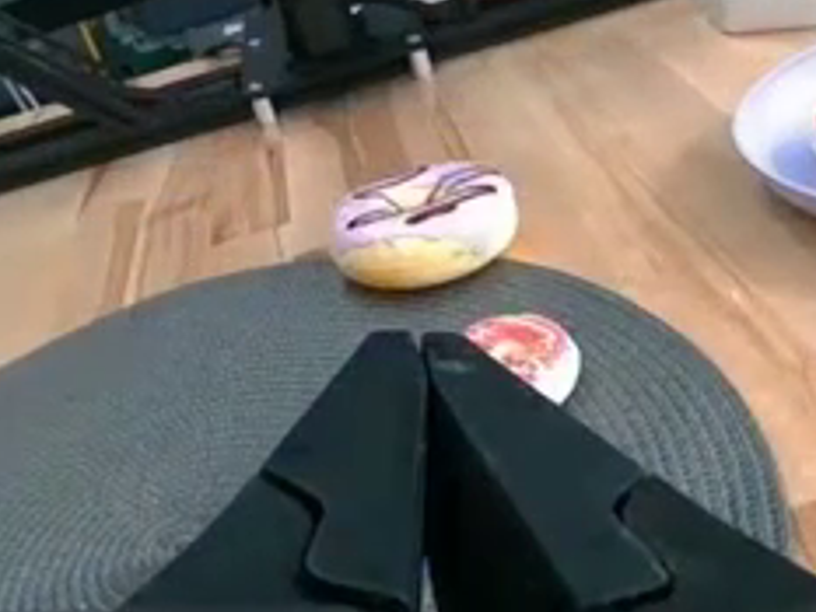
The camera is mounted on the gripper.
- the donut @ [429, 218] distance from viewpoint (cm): 47.3
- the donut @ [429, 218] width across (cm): 7.9
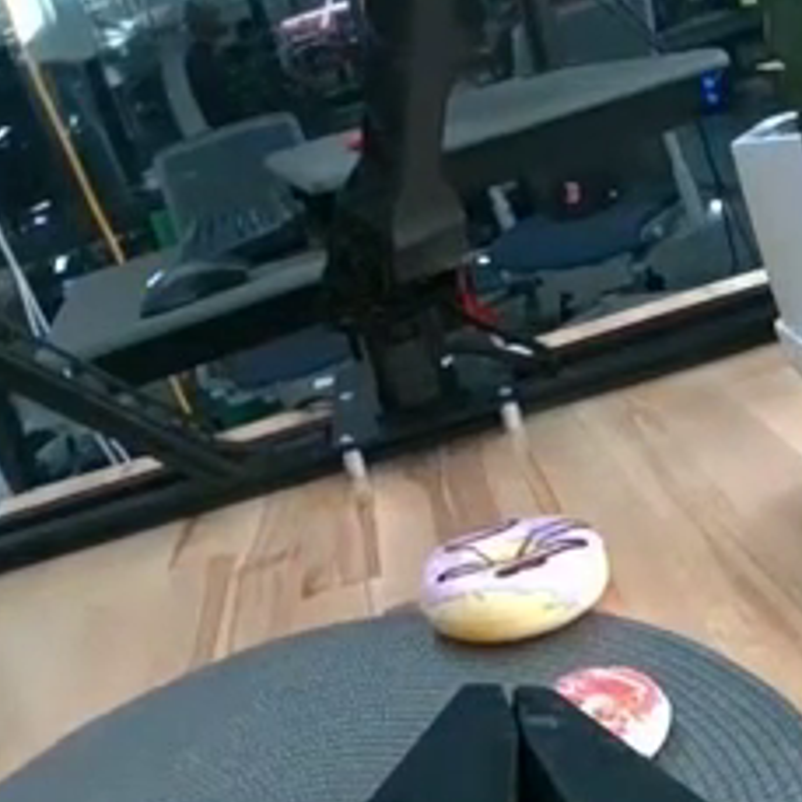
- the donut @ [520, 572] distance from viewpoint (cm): 47.3
